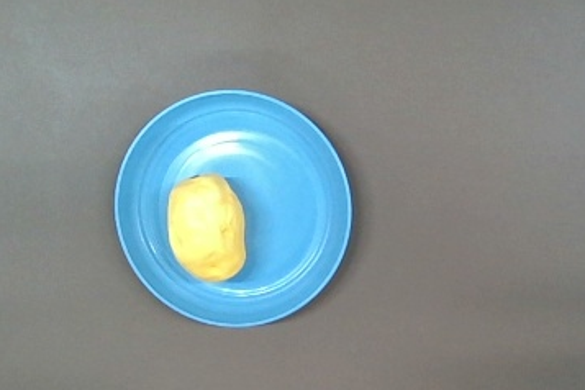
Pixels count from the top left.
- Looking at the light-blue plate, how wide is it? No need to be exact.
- Just about 199 mm.
